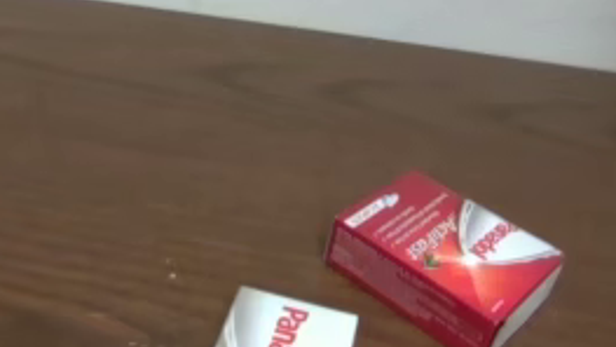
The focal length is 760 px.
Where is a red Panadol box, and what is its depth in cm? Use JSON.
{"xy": [460, 268], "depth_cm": 33.6}
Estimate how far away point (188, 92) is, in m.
0.505
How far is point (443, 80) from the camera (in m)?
0.563
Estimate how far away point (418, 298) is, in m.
0.338
